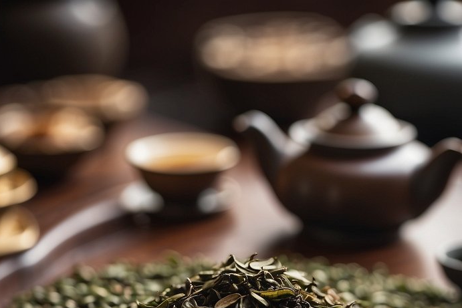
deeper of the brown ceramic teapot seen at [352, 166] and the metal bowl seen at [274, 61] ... the metal bowl
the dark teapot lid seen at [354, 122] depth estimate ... 766 millimeters
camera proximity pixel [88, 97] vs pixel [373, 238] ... pixel [373, 238]
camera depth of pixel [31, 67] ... 1064 millimeters
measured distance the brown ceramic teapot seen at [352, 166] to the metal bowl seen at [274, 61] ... 358 millimeters
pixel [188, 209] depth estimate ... 825 millimeters
